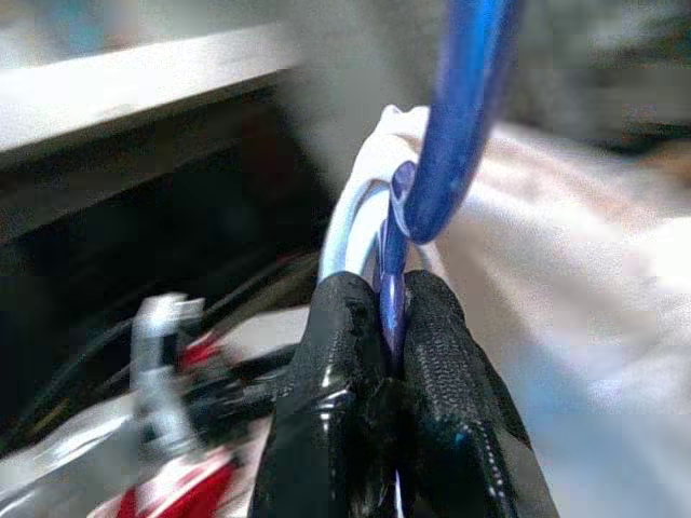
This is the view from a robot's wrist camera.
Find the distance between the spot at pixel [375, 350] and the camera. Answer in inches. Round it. Approx. 3 inches.
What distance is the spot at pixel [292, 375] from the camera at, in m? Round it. Approx. 0.06 meters.
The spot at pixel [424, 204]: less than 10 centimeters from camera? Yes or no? Yes.
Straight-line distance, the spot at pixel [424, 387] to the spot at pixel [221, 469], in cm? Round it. Approx. 54 centimeters.
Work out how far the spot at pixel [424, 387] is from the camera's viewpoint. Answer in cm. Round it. Approx. 6 centimeters.
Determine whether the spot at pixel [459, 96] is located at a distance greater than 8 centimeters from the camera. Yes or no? No.
